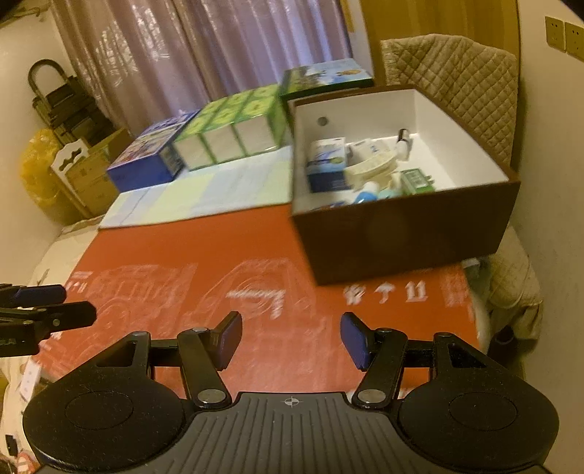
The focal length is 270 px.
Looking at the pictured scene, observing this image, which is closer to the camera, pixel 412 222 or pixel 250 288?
pixel 412 222

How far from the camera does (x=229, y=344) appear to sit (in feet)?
0.35

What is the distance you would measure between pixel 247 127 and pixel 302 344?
469 mm

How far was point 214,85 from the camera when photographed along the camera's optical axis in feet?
4.49

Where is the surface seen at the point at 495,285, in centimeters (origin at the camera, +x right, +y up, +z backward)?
(52.2, -8.5, -55.5)

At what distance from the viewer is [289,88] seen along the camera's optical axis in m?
0.51

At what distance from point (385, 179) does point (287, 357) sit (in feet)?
0.98

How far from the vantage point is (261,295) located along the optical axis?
1.129 feet

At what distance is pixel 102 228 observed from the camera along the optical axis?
0.60 metres

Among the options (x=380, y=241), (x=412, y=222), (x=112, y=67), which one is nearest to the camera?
(x=412, y=222)

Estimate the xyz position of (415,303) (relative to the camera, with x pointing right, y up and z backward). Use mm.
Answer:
(137, -56, -278)

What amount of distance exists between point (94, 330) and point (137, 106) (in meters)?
1.81

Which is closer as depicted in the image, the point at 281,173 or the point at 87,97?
the point at 281,173

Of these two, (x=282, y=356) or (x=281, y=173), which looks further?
(x=281, y=173)

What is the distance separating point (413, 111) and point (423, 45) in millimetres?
265

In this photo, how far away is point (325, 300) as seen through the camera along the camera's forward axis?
0.32 metres

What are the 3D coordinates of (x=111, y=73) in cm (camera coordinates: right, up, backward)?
(-126.7, 126.7, -130.2)

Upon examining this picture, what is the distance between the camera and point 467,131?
0.28 meters

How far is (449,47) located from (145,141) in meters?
0.89

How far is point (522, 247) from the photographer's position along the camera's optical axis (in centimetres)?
59.3

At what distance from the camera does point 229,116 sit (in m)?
0.57

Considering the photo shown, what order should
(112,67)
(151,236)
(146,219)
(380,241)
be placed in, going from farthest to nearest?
(112,67), (146,219), (151,236), (380,241)

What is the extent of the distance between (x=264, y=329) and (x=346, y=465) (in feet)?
0.92
